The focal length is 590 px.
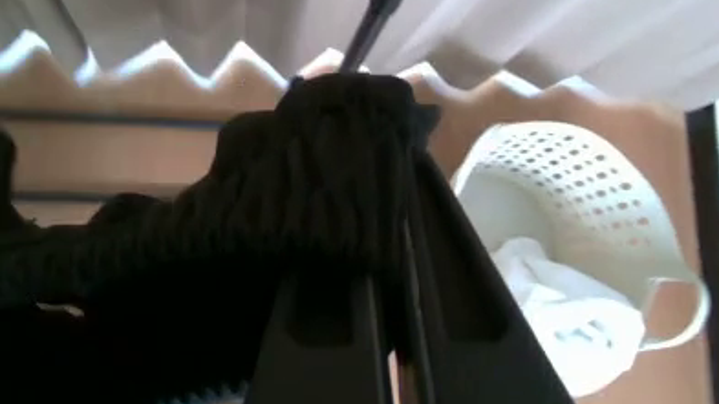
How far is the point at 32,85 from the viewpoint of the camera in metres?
1.173

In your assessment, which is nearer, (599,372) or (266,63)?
(599,372)

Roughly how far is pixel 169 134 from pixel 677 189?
1.193 metres

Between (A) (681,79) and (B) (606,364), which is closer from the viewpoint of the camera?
(B) (606,364)

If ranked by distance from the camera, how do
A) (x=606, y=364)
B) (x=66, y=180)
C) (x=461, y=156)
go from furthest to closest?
(x=461, y=156)
(x=66, y=180)
(x=606, y=364)

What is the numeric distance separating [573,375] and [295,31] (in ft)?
2.449

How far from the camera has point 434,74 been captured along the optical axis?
1.365m

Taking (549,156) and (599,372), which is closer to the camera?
(599,372)

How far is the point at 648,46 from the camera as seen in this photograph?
118.1 centimetres

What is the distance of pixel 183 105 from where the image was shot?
1238mm

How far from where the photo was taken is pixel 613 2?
3.293ft

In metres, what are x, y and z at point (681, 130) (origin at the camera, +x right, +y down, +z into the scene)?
(0.796, -0.178, 1.502)

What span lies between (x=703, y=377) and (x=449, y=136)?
31.72 inches

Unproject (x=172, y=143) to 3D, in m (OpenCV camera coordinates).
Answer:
(-0.389, -0.122, 1.217)

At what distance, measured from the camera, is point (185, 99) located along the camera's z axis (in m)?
1.242

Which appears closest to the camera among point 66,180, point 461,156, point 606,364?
point 606,364

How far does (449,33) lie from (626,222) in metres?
0.490

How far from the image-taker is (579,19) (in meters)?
1.050

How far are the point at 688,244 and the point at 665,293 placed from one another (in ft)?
0.452

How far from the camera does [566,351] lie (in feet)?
3.175

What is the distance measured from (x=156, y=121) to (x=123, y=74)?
12.6 cm

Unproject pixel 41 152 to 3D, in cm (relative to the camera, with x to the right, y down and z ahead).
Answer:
(-63.7, -9.9, 115.3)

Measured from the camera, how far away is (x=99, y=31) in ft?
3.371
